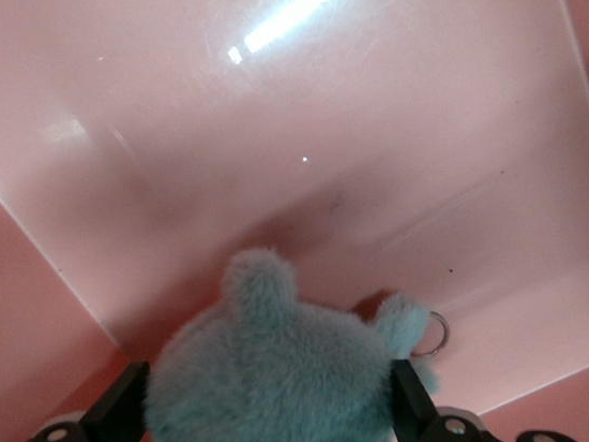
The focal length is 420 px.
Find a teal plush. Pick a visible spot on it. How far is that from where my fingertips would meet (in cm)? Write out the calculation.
Where the fingertips would meet: pixel (269, 369), depth ≈ 16.4 cm
Teal plush: pixel (273, 388), depth ≈ 12.8 cm
Ahead = object depth - fingertip depth = 12.8 - 16.4 = -3.6 cm
Right of the fingertips ≈ 0.4 cm
Down from the fingertips ≈ -0.7 cm
Distance = √(ahead² + right² + down²) = √((-3.6)² + 0.4² + (-0.7)²) = 3.7 cm
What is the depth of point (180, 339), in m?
0.14
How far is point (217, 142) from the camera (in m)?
0.16
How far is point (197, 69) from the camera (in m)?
0.15
